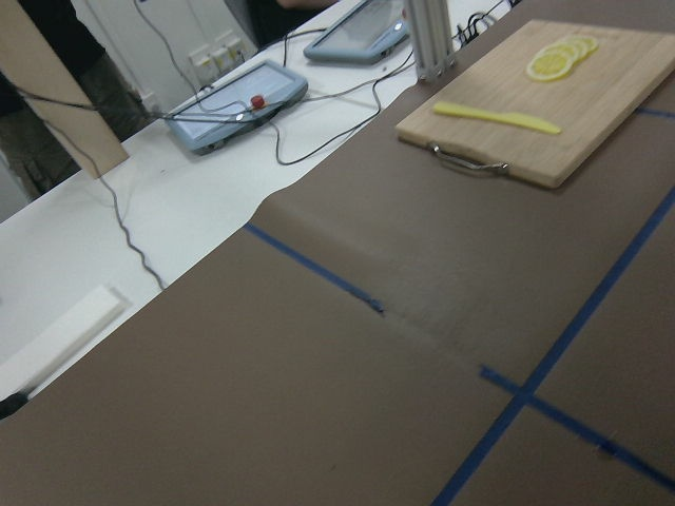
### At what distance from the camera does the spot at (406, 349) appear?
The range from the camera to the spot at (406, 349) is 45.5 centimeters.

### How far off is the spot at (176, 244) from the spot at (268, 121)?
The segment joining the spot at (268, 121) and the spot at (176, 244) has a length of 38.6 centimeters.

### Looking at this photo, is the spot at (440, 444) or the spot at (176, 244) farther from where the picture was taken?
From the camera's viewpoint, the farther of the spot at (440, 444) and the spot at (176, 244) is the spot at (176, 244).

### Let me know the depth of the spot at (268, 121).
The picture puts the spot at (268, 121) at a depth of 109.0 centimeters.

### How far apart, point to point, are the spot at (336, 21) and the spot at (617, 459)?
The segment joining the spot at (336, 21) and the spot at (617, 459) has a length of 128.1 centimeters.

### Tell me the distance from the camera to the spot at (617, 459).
The estimated depth of the spot at (617, 459) from the camera is 34.2 centimeters.

